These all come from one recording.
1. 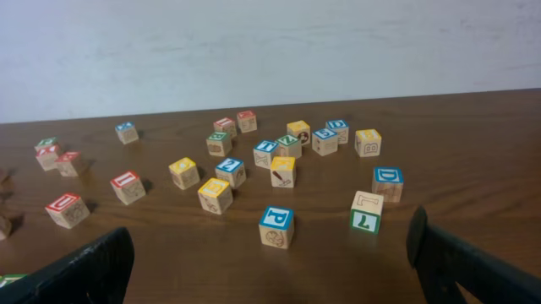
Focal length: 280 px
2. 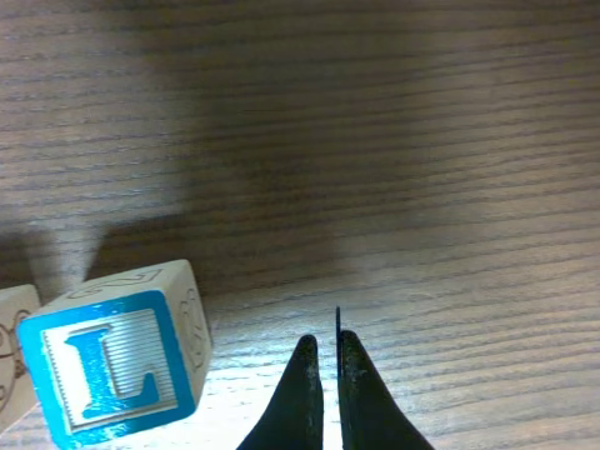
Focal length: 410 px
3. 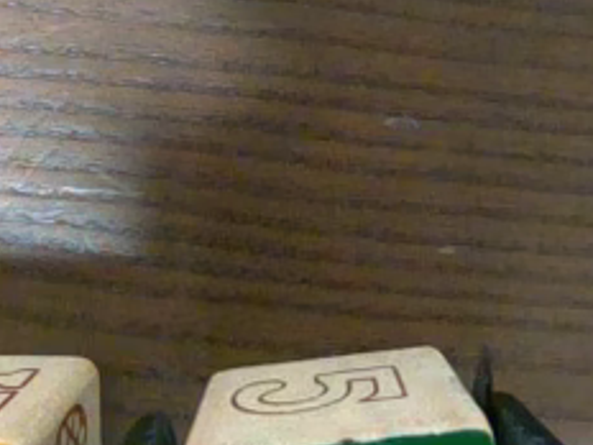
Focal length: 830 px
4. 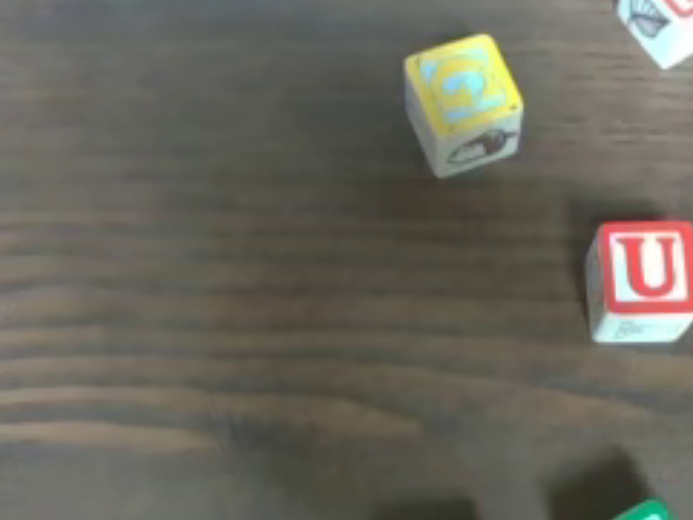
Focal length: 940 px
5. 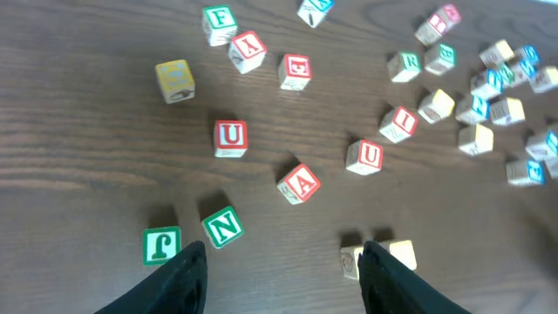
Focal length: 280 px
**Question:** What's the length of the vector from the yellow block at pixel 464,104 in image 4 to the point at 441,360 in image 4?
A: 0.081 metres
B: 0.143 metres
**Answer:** A: 0.081 metres

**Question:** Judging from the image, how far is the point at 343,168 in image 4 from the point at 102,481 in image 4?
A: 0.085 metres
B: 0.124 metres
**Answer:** B: 0.124 metres

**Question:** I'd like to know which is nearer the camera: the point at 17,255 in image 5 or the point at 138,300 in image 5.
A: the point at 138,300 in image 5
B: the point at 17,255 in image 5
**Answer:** A: the point at 138,300 in image 5

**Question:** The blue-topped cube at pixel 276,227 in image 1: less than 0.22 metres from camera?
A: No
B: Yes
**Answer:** A: No

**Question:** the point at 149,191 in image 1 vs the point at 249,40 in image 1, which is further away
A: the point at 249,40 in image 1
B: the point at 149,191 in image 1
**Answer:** A: the point at 249,40 in image 1

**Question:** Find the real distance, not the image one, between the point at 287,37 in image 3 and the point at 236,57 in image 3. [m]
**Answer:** 0.007 metres.

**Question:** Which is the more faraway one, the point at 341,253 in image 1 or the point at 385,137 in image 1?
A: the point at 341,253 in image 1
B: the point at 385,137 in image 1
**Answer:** B: the point at 385,137 in image 1

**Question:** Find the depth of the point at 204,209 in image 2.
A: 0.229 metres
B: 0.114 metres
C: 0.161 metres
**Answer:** B: 0.114 metres

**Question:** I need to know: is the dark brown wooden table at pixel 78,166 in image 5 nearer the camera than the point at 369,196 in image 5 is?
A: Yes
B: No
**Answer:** A: Yes

